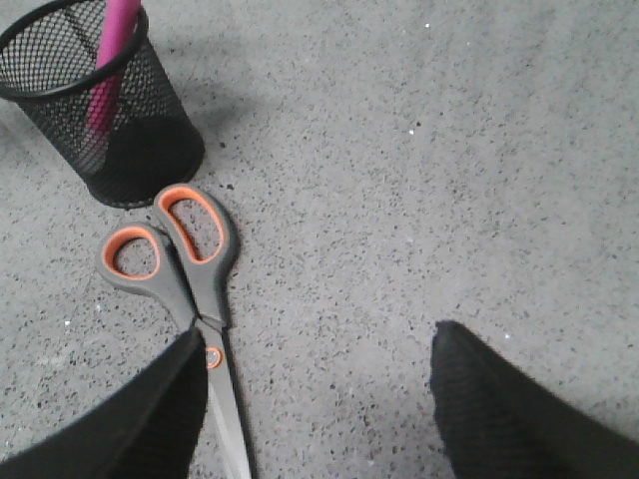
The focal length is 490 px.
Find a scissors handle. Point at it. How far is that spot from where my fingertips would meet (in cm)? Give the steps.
Where the fingertips would meet: pixel (326, 361), depth ≈ 11.7 cm
Scissors handle: pixel (207, 271), depth ≈ 27.3 cm
Ahead = object depth − fingertip depth = 27.3 − 11.7 = 15.6 cm
Right of the fingertips ≈ -6.5 cm
Down from the fingertips ≈ -0.8 cm
Straight-line distance = √(ahead² + right² + down²) = √(15.6² + (-6.5)² + (-0.8)²) = 16.9 cm
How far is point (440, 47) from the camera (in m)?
0.369
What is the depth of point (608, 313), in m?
0.236
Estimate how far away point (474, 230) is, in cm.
27.4
